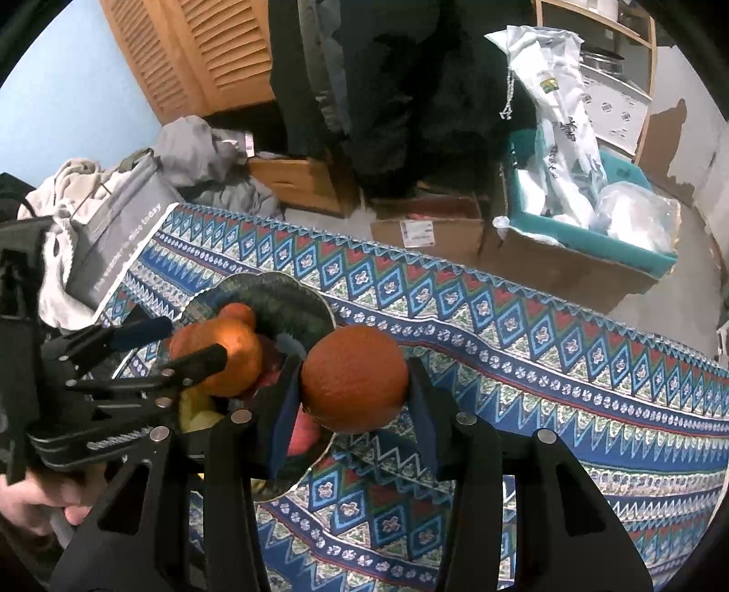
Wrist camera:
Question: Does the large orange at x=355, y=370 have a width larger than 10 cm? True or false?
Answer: False.

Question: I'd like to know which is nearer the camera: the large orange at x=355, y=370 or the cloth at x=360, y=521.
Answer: I'd say the large orange.

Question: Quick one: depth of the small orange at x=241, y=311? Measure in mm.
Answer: Close to 284 mm.

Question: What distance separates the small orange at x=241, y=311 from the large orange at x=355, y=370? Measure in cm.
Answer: Somewhere around 22.2 cm.

